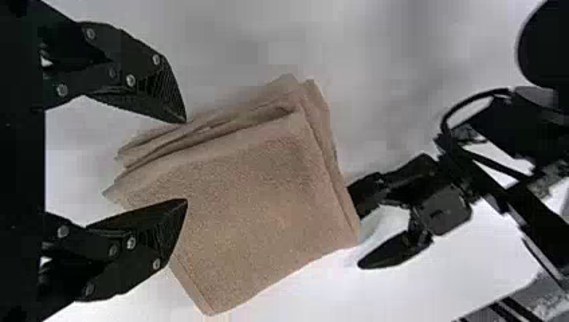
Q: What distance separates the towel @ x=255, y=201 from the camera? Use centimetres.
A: It's about 28.0 cm away.
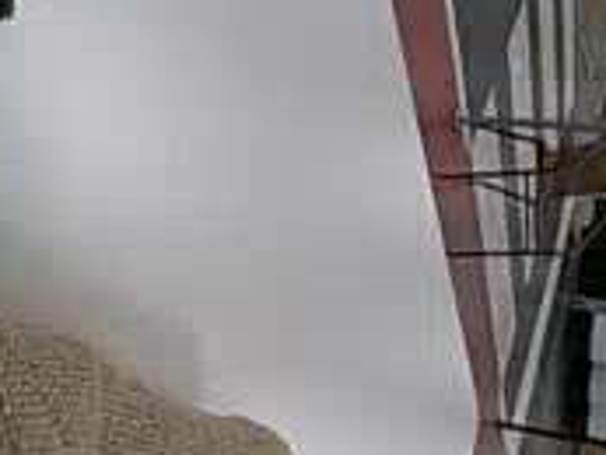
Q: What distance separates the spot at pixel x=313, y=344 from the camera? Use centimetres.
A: It's about 39.8 cm away.
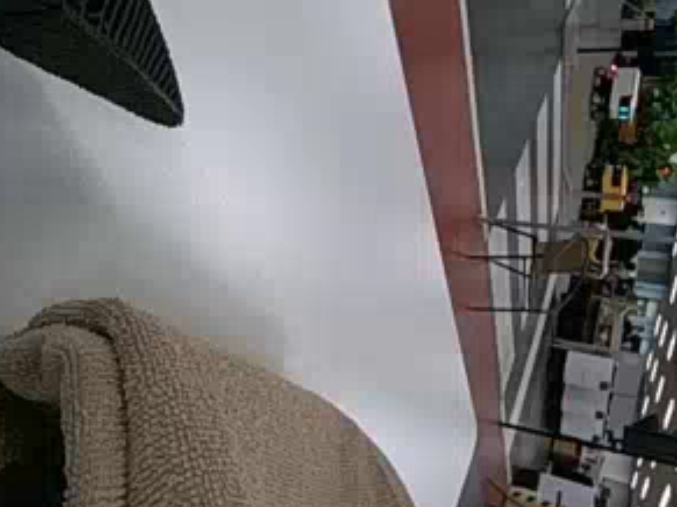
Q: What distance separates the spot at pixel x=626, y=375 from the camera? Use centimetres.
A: It's about 811.4 cm away.
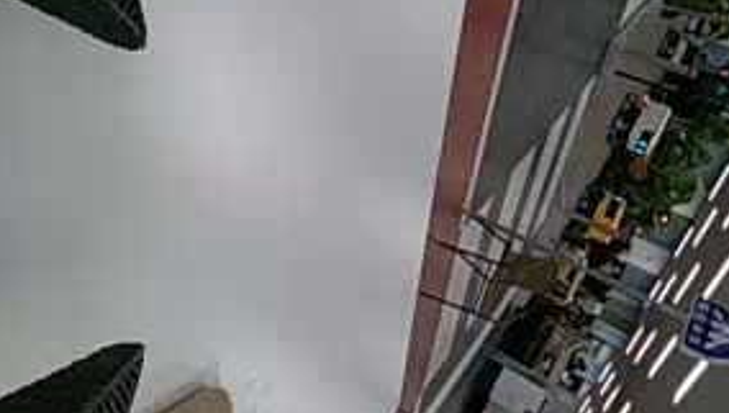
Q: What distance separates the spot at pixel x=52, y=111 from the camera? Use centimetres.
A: It's about 22.5 cm away.
